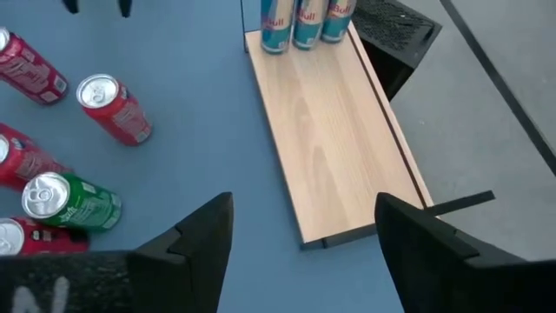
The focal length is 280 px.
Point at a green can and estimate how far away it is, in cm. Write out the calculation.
Pixel: (64, 201)
Opposite edges: (23, 194), (121, 207)
Size in the image = sqrt((121 - 23)**2 + (207 - 194)**2) = 99 px
Actual size ~ 12.4 cm
Distance from the camera = focal length * actual size / size in the image = 280 * 12.4 / 99 = 35.1 cm
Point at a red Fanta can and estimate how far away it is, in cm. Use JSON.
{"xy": [26, 161], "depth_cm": 36.3}
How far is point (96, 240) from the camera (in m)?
0.42
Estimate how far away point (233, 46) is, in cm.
56.9
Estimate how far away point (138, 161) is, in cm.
47.2
